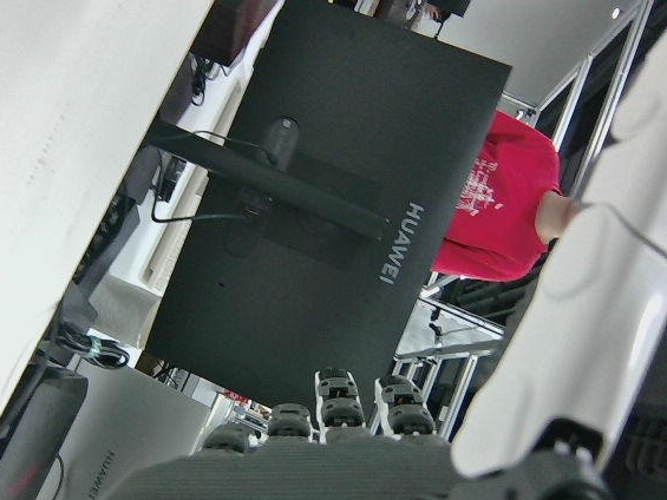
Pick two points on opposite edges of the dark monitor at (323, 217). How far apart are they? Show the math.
True size ≈ 51.1 cm
Edge pixels: (252, 398), (398, 29)
Size in pixels = √((398 − 252)² + (398 − 29)²) = 397 px
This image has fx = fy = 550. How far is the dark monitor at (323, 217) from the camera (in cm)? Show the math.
Depth = focal length × true size / size in pixels = 550 × 51.1 / 397 = 70.8 cm
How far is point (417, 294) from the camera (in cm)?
68.0
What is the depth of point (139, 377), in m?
0.798
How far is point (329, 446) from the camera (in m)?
0.097
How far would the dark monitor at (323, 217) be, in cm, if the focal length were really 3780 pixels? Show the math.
Depth = focal length × true size / size in pixels = 3780 × 51.1 / 397 = 486.5 cm
